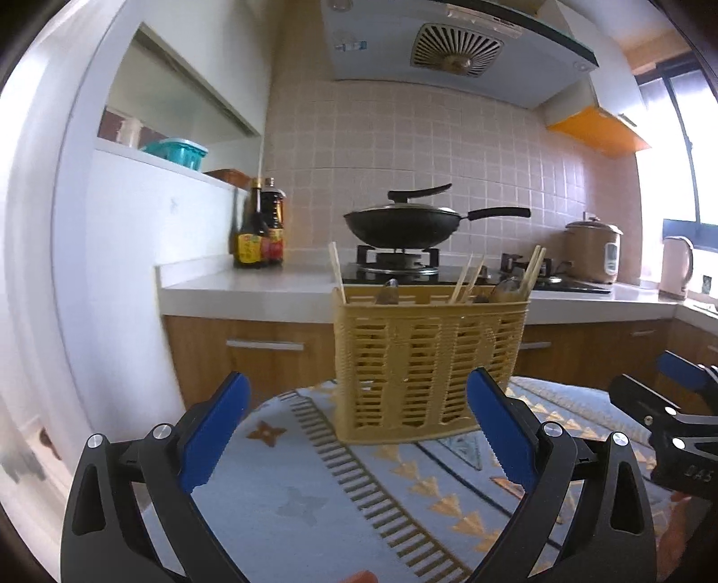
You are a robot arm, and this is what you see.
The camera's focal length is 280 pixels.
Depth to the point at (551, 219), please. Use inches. 38.6in
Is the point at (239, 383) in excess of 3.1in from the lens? Yes
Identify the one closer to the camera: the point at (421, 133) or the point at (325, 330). The point at (325, 330)
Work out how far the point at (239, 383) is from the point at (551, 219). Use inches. 52.1in
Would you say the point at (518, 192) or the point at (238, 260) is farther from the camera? The point at (518, 192)
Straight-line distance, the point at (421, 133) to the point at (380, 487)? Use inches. 43.5in
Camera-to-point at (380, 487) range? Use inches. 7.7in
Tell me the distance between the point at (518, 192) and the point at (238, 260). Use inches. 43.8in
